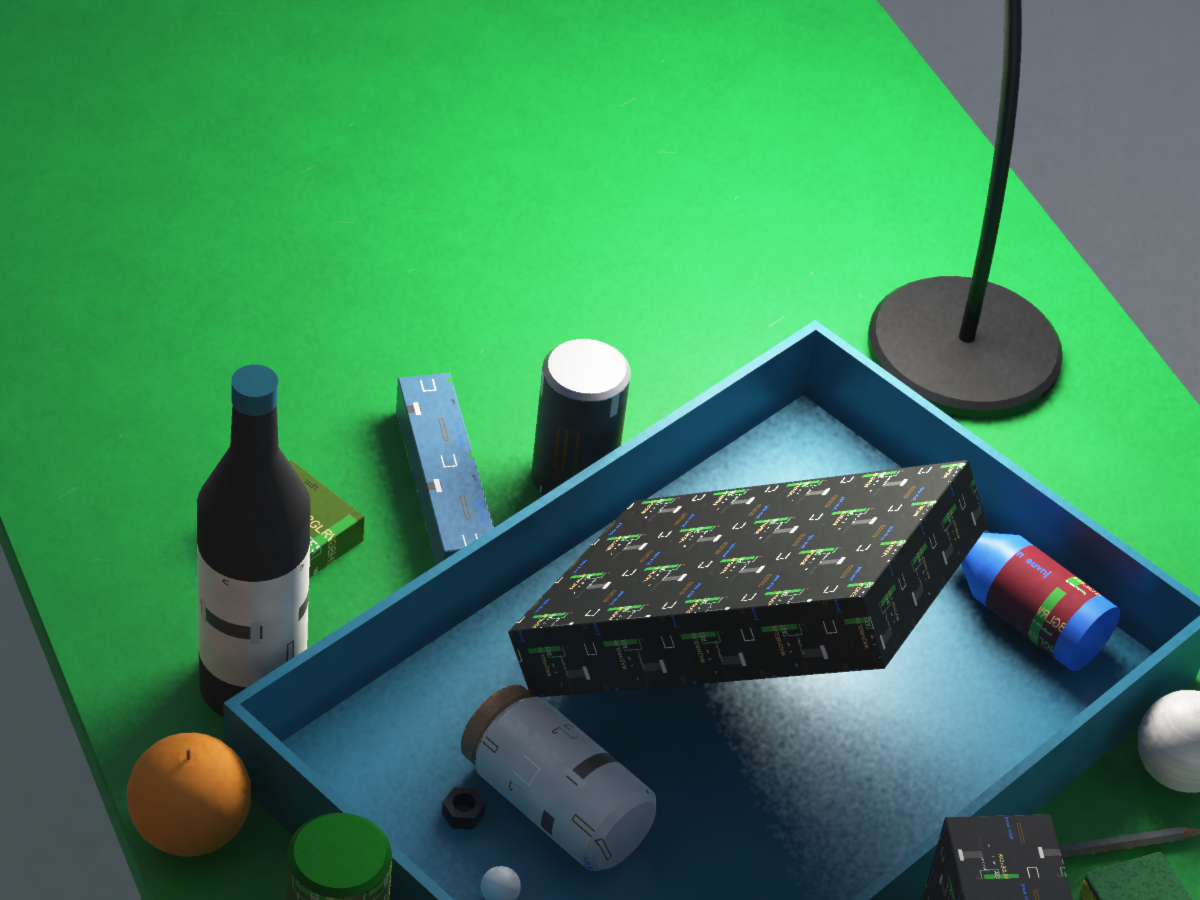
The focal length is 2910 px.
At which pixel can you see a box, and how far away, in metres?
(441, 463), 2.198 metres

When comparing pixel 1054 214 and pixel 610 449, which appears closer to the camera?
pixel 610 449

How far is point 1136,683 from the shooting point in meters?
2.063

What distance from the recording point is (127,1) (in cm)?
262.4

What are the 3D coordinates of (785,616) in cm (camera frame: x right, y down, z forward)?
(12.1, 10.8, 189.5)

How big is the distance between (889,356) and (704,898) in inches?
22.03

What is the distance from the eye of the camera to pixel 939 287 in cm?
242.2

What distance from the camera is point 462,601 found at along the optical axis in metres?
2.119

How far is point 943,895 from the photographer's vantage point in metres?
1.842

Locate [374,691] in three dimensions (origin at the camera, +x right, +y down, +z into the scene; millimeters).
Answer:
(-161, 173, 2082)

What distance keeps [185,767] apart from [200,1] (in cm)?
94.1

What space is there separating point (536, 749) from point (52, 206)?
73.1 cm

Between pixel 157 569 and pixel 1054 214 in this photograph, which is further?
pixel 1054 214

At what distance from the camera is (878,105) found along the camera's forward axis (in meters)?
2.615

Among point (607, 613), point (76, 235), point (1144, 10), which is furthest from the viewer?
point (1144, 10)

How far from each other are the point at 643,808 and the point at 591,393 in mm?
339

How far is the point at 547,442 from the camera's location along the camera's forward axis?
219.2 cm

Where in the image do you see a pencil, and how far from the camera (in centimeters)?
[1127,841], 203.9 centimeters

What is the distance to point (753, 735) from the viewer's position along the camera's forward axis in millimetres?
2085
